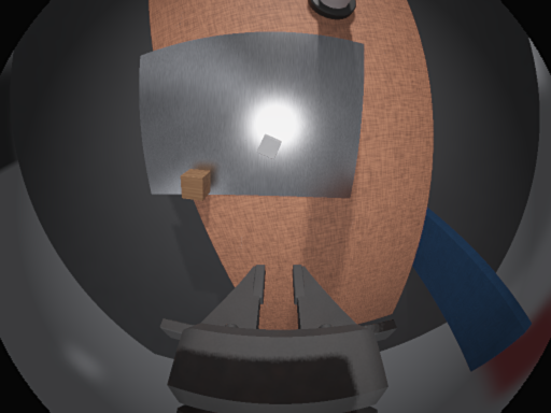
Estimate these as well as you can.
Pixel (242, 242) lies at roughly 434 millimetres from the camera.
Pixel (242, 52) and the cube at (269, 146) sit about 186 millimetres from each other.
Seen from the camera, pixel (354, 233) lies at a depth of 420 millimetres.
Looking through the camera, the block at (196, 184) is about 320 millimetres away.
Judging by eye, the cube at (269, 146) is 303 millimetres from the camera.
The direct distance between the block at (196, 184) and pixel (270, 303) works out to 435 millimetres.
